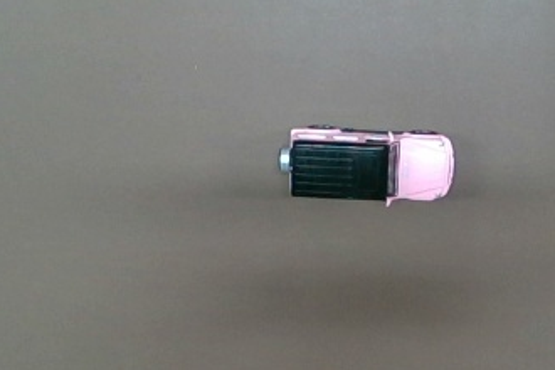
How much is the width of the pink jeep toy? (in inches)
2
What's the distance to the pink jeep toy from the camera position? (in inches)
19
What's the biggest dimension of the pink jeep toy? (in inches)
5
